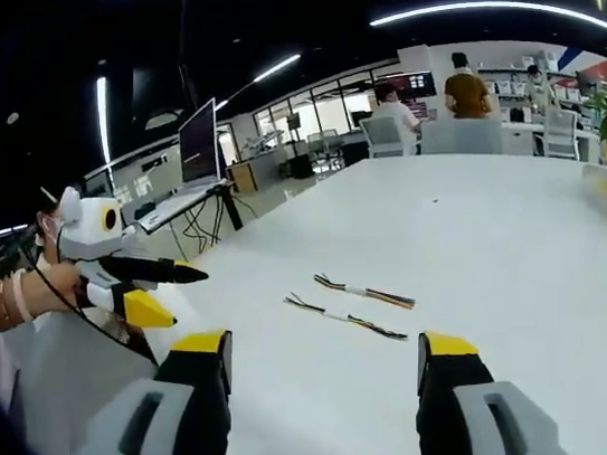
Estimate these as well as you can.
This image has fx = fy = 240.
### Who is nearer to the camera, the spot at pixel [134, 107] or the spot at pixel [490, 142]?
The spot at pixel [490, 142].

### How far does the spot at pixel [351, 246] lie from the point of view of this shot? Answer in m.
0.43 metres.

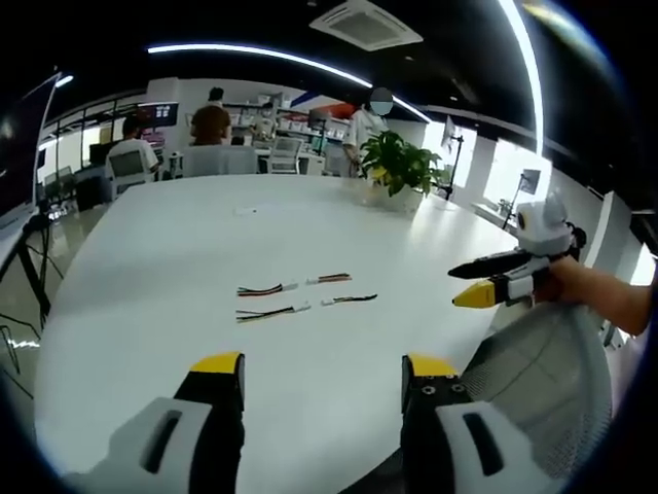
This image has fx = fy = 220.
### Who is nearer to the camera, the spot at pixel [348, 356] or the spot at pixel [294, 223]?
The spot at pixel [348, 356].

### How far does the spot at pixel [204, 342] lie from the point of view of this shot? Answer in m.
0.21 metres.

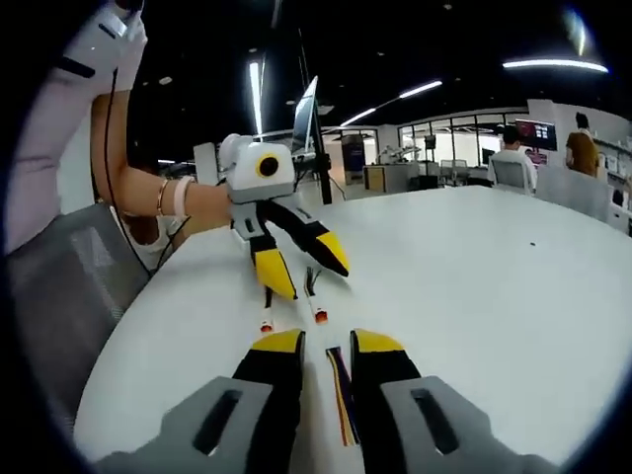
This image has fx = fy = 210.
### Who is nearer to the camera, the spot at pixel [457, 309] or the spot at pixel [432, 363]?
The spot at pixel [432, 363].

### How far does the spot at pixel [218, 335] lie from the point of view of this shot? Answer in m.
0.15 metres.

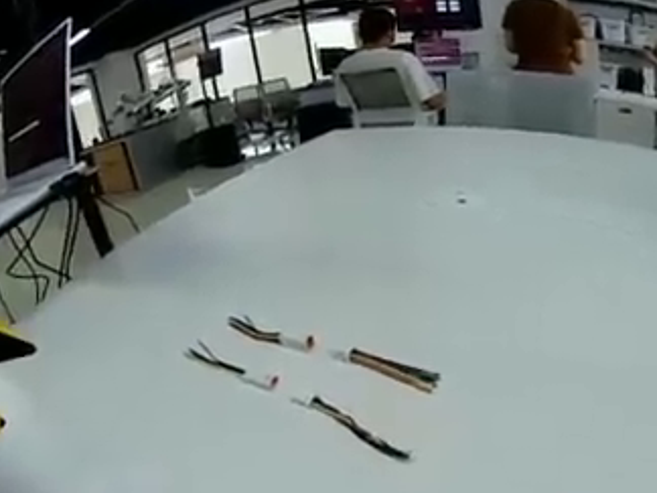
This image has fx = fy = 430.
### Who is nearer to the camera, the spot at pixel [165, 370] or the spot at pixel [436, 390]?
The spot at pixel [436, 390].

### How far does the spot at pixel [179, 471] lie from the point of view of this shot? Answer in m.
0.23 metres.

